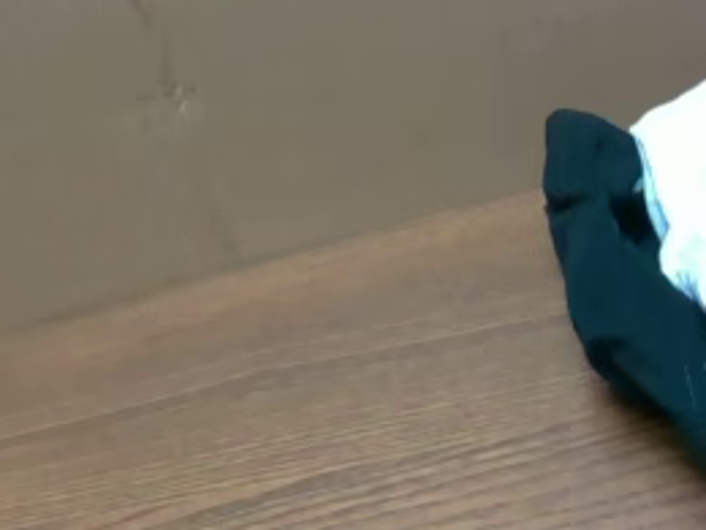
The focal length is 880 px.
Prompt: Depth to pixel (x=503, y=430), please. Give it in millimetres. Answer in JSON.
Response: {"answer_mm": 410}

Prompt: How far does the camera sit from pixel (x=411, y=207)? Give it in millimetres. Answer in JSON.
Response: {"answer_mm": 631}

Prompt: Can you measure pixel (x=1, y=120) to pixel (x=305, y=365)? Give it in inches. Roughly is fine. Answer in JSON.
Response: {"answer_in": 11}

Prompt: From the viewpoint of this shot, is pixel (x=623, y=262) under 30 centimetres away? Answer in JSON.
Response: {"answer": false}

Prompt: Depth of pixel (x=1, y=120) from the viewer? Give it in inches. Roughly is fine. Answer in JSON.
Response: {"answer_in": 23}

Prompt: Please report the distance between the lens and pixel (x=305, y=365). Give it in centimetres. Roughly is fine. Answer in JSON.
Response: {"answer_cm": 50}

